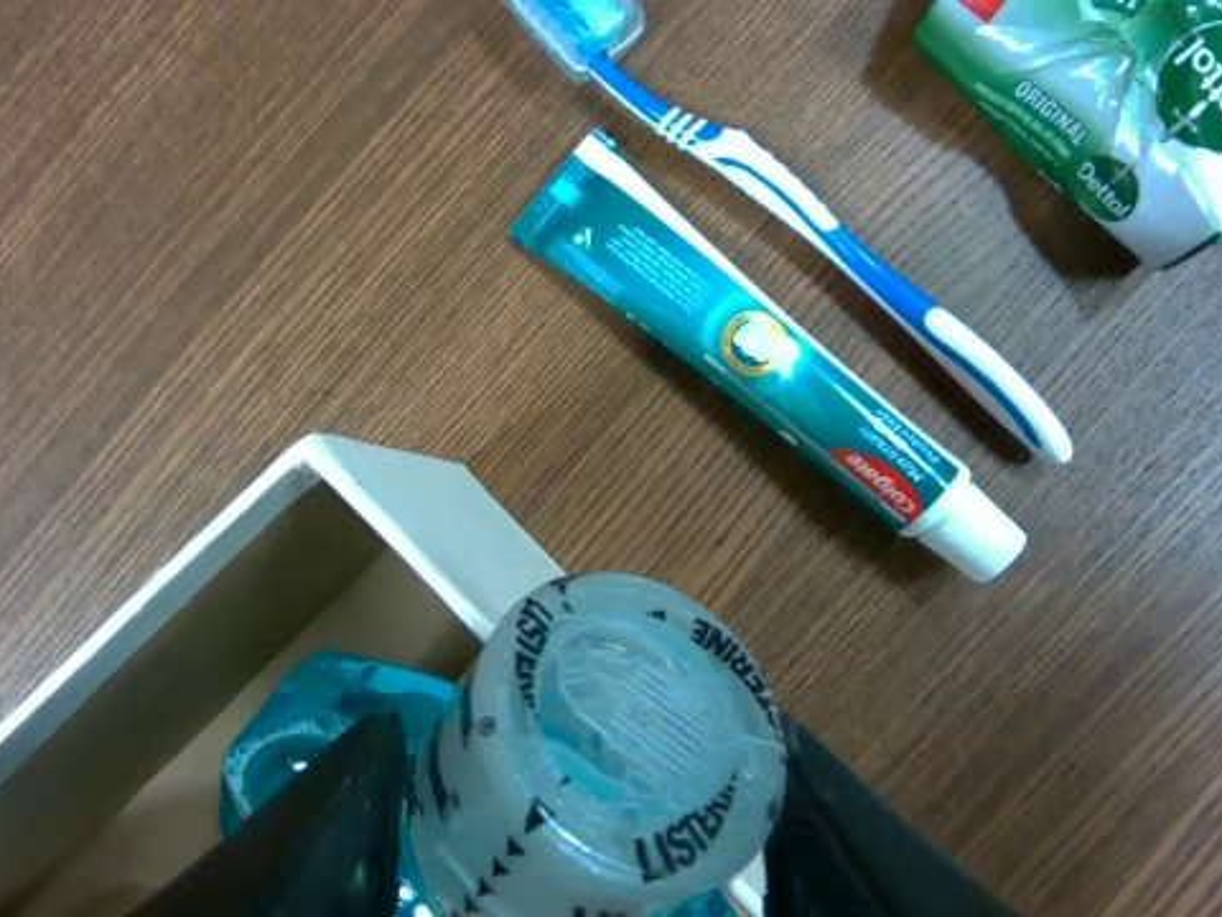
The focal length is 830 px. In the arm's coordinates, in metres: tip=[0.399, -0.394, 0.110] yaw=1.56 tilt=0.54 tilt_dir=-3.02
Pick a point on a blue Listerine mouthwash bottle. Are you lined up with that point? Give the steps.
Blue Listerine mouthwash bottle: pixel (594, 790)
Spot straight below the gripper: (579, 752)
Offset right in the picture: about 0.004 m
Offset up in the picture: about 0.004 m
Picture right, in the arm's axes = (cos(yaw), sin(yaw)) = (cos(1.56), sin(1.56)) = (0.011, 1.000)
Picture up, in the arm's axes = (-sin(yaw), cos(yaw)) = (-1.000, 0.011)
Move = offset right * picture right + offset up * picture up = 0.004 * (0.011, 1.000) + 0.004 * (-1.000, 0.011) = (-0.004, 0.004) m
New position = tip + move = (0.399, -0.394) + (-0.004, 0.004) = (0.395, -0.390) m
Length of the move = sqrt((-0.004)^2 + 0.004^2) = 0.006 m
Lined up (within 0.02 m)? 0.006 < 0.02, so yes
